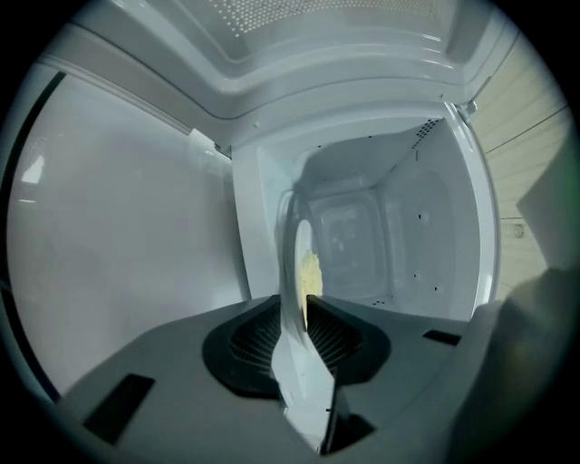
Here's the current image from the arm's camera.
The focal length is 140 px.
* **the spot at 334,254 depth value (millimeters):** 339
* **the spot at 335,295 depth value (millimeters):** 333
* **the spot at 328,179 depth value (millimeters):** 252
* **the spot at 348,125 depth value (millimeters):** 87
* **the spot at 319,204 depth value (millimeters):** 332
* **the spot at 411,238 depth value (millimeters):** 199
